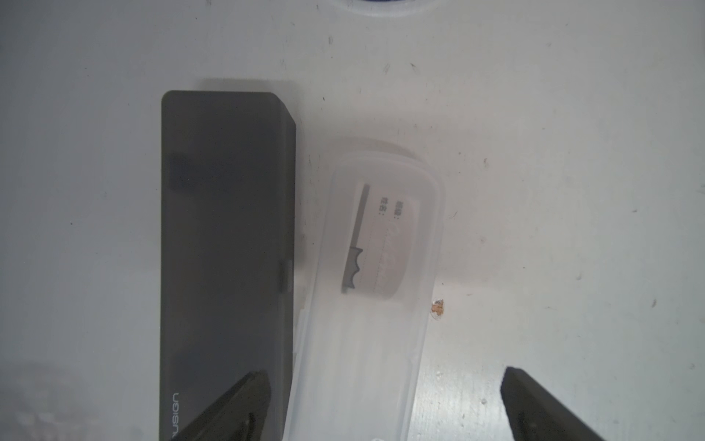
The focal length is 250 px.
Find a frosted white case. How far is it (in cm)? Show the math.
Position in the image: (358, 343)
Endpoints: (312, 292), (428, 314)
Span in pixels = sqrt((428 - 312)**2 + (314 - 292)**2) = 118 px
Real span ~ 8.0 cm
Depth = focal length * real span / span in pixels = 250 * 8.0 / 118 = 16.9 cm
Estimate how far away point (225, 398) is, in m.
0.075
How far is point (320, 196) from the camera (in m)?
0.170
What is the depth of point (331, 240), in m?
0.169
